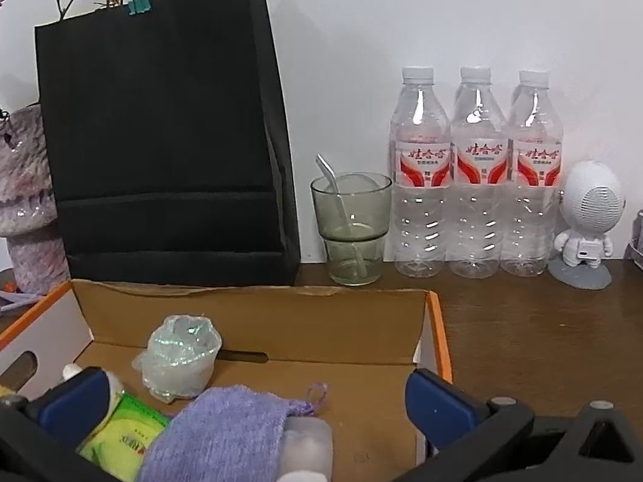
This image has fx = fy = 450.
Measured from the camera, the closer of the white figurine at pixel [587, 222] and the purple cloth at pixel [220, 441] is the purple cloth.
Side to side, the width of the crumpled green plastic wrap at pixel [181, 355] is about 56 mm.
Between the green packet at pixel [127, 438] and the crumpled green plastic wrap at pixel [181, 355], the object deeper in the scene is the crumpled green plastic wrap.
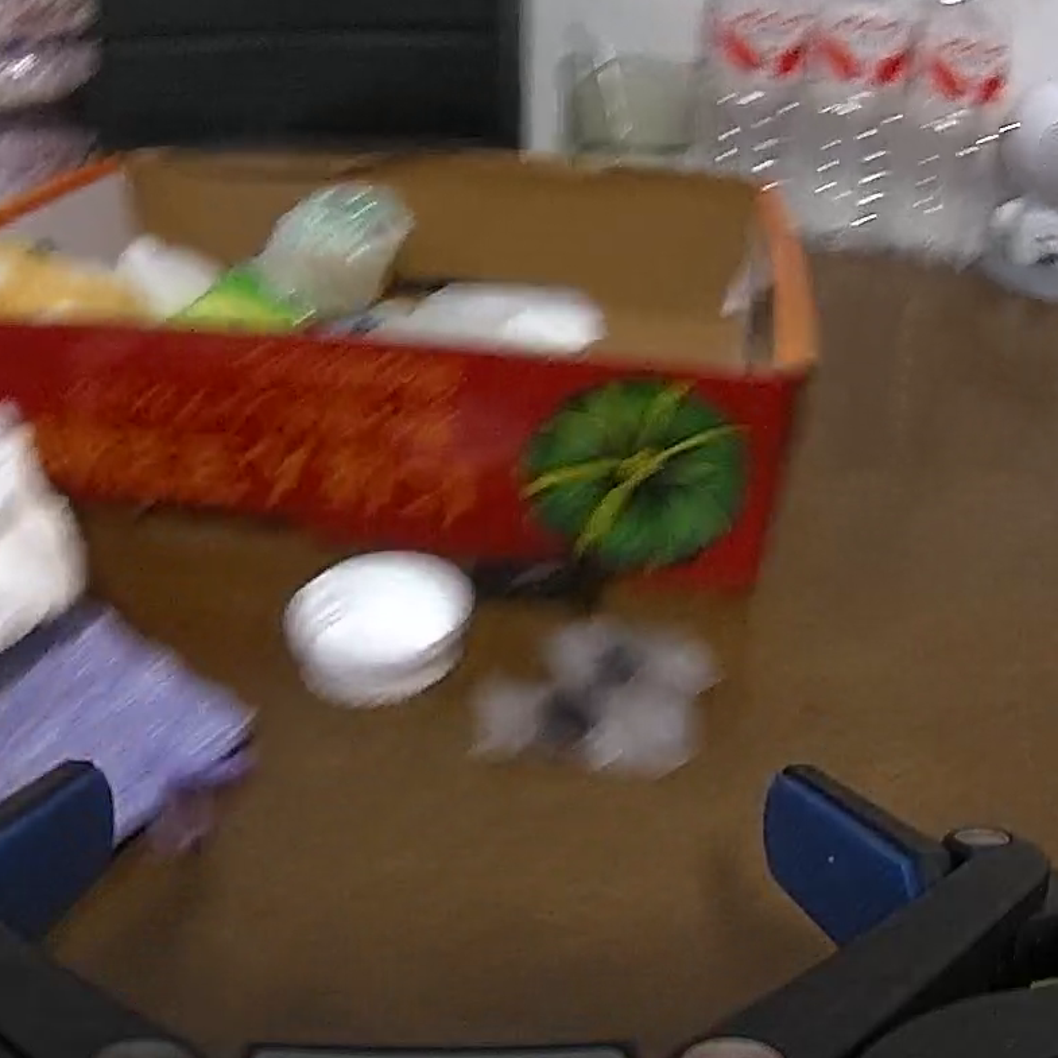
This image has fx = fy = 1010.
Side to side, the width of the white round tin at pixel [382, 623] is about 46 mm.
